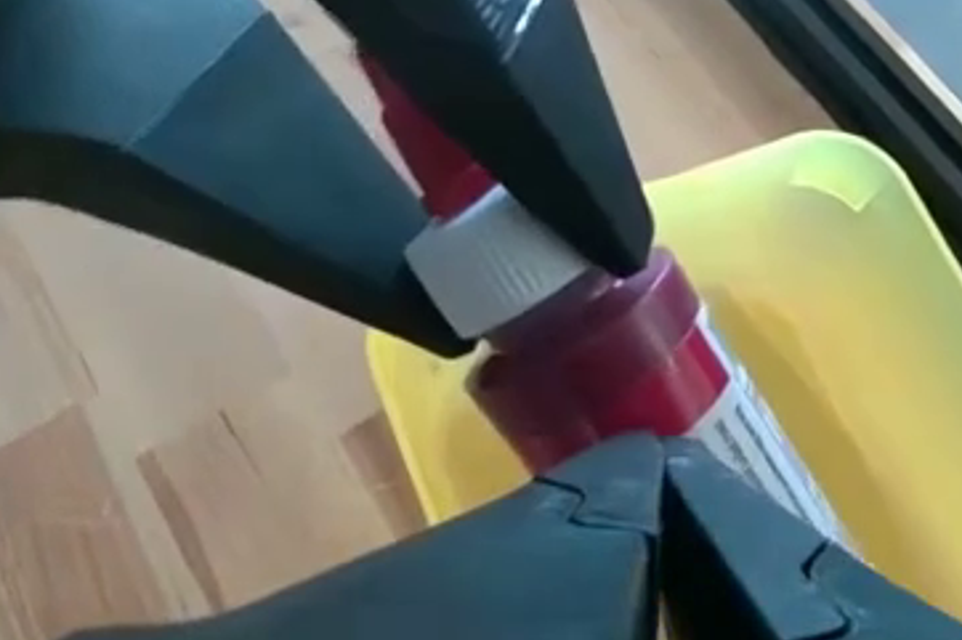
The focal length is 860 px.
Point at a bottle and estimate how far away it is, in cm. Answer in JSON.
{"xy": [609, 362], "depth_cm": 11.0}
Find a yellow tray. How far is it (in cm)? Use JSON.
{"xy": [793, 224], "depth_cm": 21.8}
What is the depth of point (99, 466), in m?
0.222
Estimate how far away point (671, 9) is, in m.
0.294
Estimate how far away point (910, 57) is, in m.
0.281
